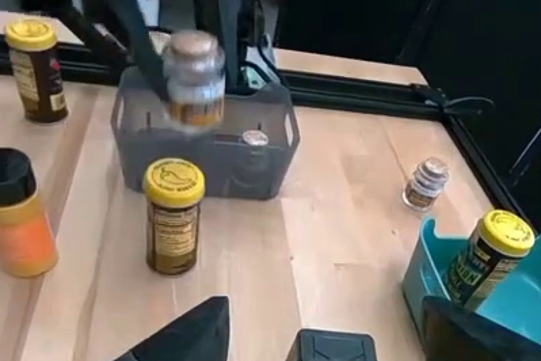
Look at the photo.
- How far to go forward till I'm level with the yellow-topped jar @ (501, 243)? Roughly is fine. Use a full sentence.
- In the gripper's forward direction, the gap from the tips to the yellow-topped jar @ (501, 243) measures 26 cm.
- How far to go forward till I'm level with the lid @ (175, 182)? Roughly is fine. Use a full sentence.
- In the gripper's forward direction, the gap from the tips to the lid @ (175, 182) measures 25 cm.
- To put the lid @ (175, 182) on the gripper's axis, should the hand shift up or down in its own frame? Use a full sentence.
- For pointing at the lid @ (175, 182), the required vertical shift in the gripper's own frame is down.
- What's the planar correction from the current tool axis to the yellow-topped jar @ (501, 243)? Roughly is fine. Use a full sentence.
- To line the gripper up with the yellow-topped jar @ (501, 243) in its own frame, it should move 18 cm right and 8 cm down.
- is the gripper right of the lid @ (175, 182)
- yes
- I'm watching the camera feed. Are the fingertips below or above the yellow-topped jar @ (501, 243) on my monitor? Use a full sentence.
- The fingertips appear below the yellow-topped jar @ (501, 243) in the image.
